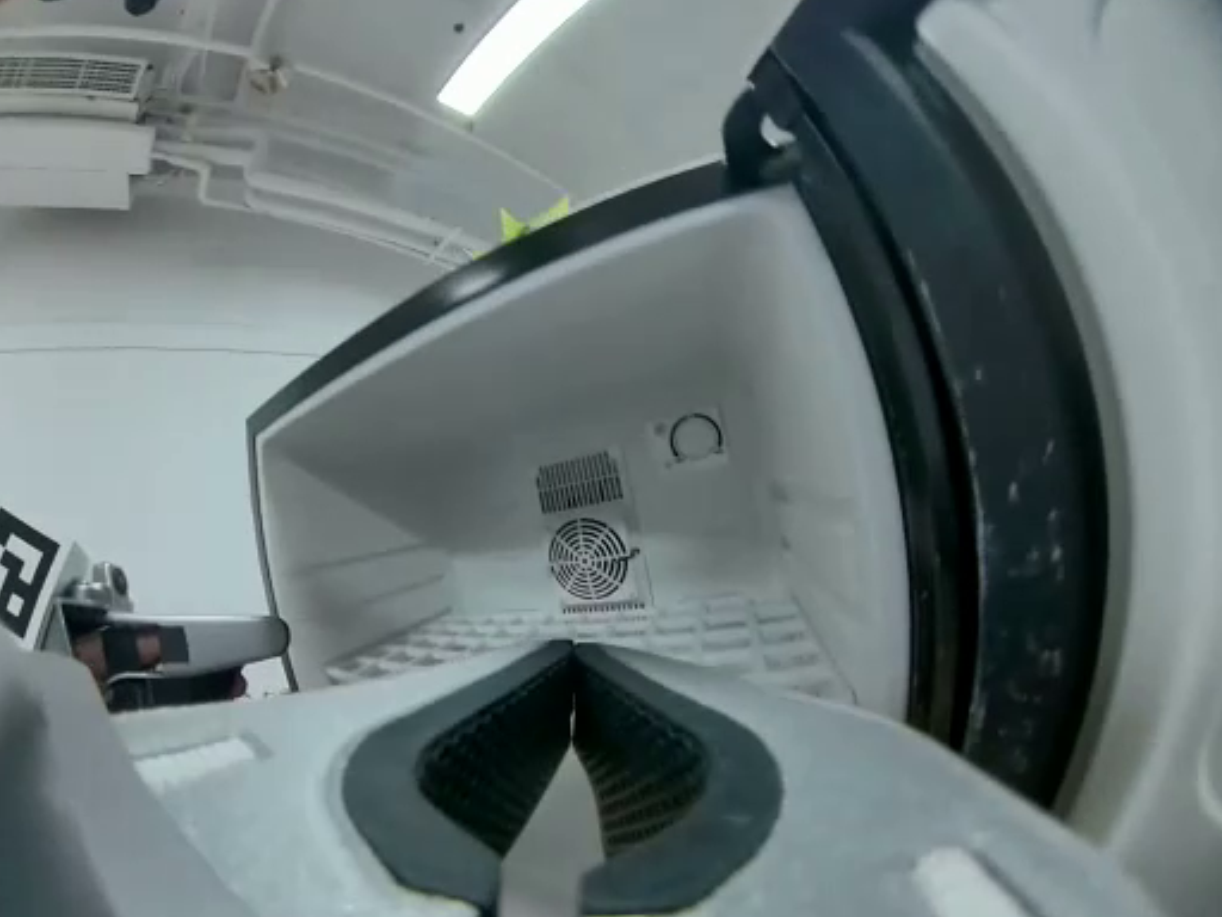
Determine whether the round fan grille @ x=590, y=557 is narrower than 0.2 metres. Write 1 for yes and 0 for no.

1

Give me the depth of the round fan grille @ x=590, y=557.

0.35 metres

